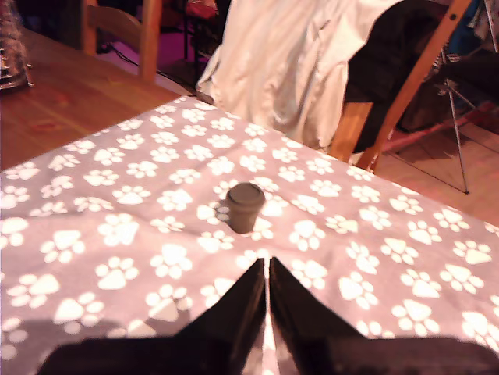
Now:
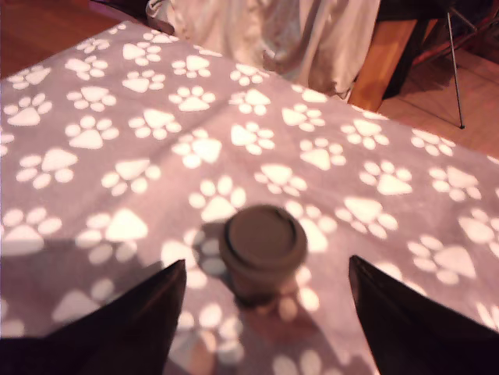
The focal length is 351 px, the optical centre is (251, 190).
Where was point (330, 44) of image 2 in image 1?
[314, 115]
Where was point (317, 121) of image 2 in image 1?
[293, 157]
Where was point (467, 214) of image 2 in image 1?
[366, 208]
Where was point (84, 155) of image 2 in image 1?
[161, 165]
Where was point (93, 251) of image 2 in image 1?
[165, 205]
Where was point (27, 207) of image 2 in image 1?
[133, 185]
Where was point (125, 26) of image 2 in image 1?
[184, 99]
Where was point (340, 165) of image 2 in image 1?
[300, 180]
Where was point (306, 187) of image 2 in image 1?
[278, 188]
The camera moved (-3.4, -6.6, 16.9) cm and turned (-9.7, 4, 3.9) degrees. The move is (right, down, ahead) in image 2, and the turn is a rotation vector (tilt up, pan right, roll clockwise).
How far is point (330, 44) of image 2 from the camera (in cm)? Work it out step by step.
Same point in image 1: (314, 115)
Lens distortion: small
Corrected for the turn = (314, 115) rotated by (9.7, -4, -3.9) degrees = (284, 47)
Shift in x = 284 − 330 = -46 px
Pixels from centre = 284 − 251 = 33 px
Depth = (focal length × move right − pixels from centre × move ahead) ÷ shift = (351 × (-3.4) − 33 × 16.9) ÷ (-46) = (-1193.4 − 557.7) ÷ (-46) = -1751.1 ÷ (-46) = 38.1 cm
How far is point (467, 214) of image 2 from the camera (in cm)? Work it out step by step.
Same point in image 1: (366, 208)
Lens distortion: small
Corrected for the turn = (366, 208) rotated by (9.7, -4, -3.9) degrees = (339, 142)
Shift in x = 339 − 467 = -128 px
Pixels from centre = 339 − 251 = 88 px
Depth = (focal length × move right − pixels from centre × move ahead) ÷ shift = (351 × (-3.4) − 88 × 16.9) ÷ (-128) = (-1193.4 − 1487.2) ÷ (-128) = -2680.6 ÷ (-128) = 20.9 cm
